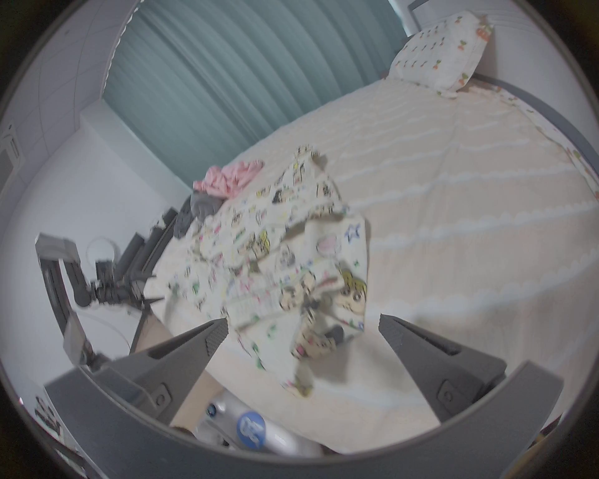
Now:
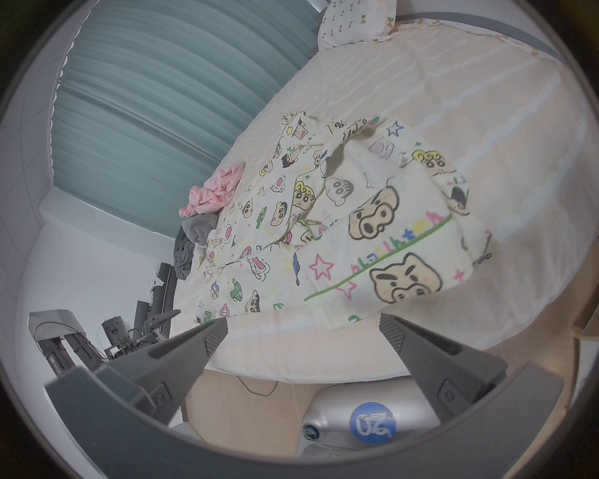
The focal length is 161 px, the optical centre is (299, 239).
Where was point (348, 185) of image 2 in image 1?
[291, 259]
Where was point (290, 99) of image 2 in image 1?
[331, 118]
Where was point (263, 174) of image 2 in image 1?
[259, 196]
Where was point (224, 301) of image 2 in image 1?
[188, 286]
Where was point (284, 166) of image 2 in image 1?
[273, 200]
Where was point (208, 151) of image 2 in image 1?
[251, 126]
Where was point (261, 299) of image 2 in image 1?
[204, 303]
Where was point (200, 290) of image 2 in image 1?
[182, 260]
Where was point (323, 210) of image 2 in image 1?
[267, 268]
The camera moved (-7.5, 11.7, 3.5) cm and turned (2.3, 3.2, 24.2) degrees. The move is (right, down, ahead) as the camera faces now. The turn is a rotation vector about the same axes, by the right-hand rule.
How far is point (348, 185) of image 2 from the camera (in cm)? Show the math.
Match in image 1: (291, 259)
Lens distortion: small
Corrected for the turn = (291, 259) rotated by (-2.3, -3.2, -24.2) degrees = (292, 269)
Disparity in y = 269 - 185 = 84 px
Pixels from centre = 269 - 239 = 30 px
Depth = (focal length * move down - pixels from centre * move ahead) / disparity = (161 * 11.7 - 30 * 3.5) / 84 = (1883.7 - 105) / 84 = 1778.7 / 84 = 21.2 cm
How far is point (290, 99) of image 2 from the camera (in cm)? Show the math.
Match in image 1: (331, 118)
Lens distortion: too large to triangulate
Depth by eye ~ 55.4 cm
